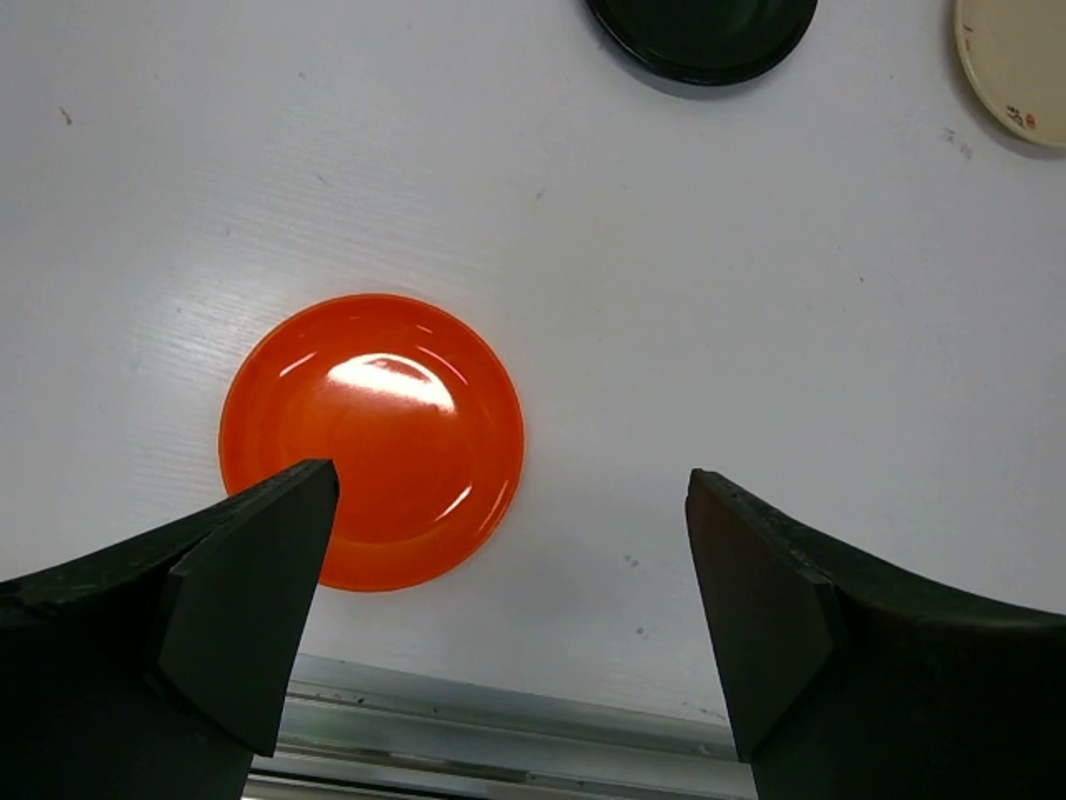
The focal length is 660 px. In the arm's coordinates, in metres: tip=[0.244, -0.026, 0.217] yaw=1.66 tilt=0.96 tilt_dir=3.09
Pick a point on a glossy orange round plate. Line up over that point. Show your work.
Glossy orange round plate: pixel (373, 442)
Going straight down, the gripper lands at: (448, 459)
Error right in the picture ~ -0.039 m
Error up in the picture ~ 0.009 m
Picture right, in the arm's axes = (cos(yaw), sin(yaw)) = (cos(1.66), sin(1.66)) = (-0.089, 0.996)
Picture up, in the arm's axes = (-sin(yaw), cos(yaw)) = (-0.996, -0.089)
Move = error right * picture right + error up * picture up = -0.039 * (-0.089, 0.996) + 0.009 * (-0.996, -0.089) = (-0.005, -0.040) m
Target = tip + move = (0.244, -0.026) + (-0.005, -0.040) = (0.239, -0.066) m
Length of the move = sqrt((-0.005)**2 + (-0.040)**2) = 0.040 m
Lined up to begin with (within 0.02 m)? 0.040 >= 0.02, so no
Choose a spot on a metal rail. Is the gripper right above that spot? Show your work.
Metal rail: pixel (502, 734)
Going straight down, the gripper lands at: (448, 459)
Error right in the picture ~ 0.032 m
Error up in the picture ~ -0.149 m
Picture right, in the arm's axes = (cos(yaw), sin(yaw)) = (cos(1.66), sin(1.66)) = (-0.089, 0.996)
Picture up, in the arm's axes = (-sin(yaw), cos(yaw)) = (-0.996, -0.089)
Move = error right * picture right + error up * picture up = 0.032 * (-0.089, 0.996) + (-0.149) * (-0.996, -0.089) = (0.146, 0.045) m
Target = tip + move = (0.244, -0.026) + (0.146, 0.045) = (0.390, 0.019) m
Length of the move = sqrt(0.146**2 + 0.045**2) = 0.153 m
Lined up (within 0.02 m)? 0.153 >= 0.02, so no
